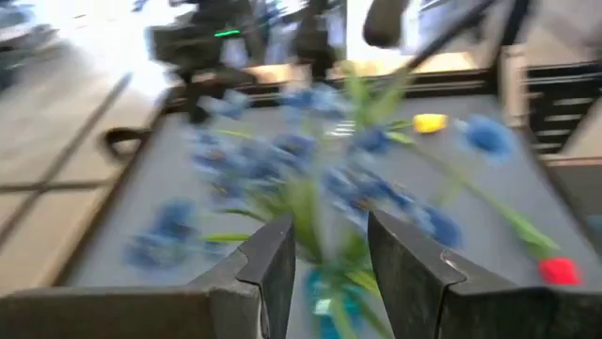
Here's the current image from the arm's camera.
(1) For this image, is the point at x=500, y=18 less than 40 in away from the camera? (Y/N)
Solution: Y
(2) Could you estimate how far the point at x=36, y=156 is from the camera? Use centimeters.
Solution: The point at x=36, y=156 sits about 191.6 cm away.
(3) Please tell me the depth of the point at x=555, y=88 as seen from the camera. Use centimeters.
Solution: It's 61.2 cm away.
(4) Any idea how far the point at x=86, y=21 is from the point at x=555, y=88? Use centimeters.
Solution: Estimated: 426.5 cm.
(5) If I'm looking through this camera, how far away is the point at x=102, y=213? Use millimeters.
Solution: The point at x=102, y=213 sits about 509 mm away.
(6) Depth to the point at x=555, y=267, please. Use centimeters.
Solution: About 36.5 cm.
